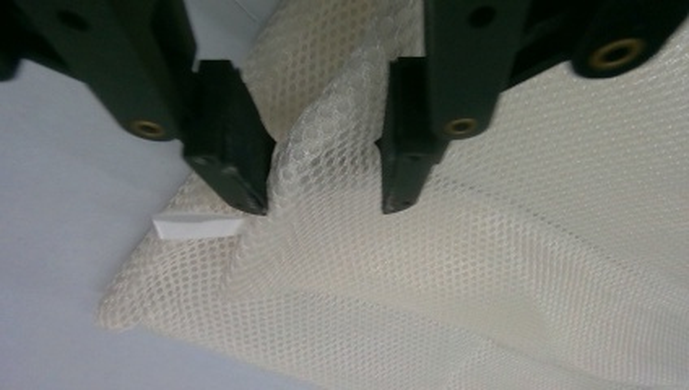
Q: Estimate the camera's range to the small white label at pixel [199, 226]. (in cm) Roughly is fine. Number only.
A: 12
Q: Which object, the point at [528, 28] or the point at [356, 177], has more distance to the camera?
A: point at [356, 177]
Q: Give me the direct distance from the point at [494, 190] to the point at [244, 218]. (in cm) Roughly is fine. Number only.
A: 11
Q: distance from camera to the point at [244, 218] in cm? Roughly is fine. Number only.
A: 13
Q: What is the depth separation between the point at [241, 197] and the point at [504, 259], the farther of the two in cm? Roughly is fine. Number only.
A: 9
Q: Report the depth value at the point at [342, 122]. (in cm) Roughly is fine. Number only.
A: 10
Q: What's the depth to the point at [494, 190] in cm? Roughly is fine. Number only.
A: 17
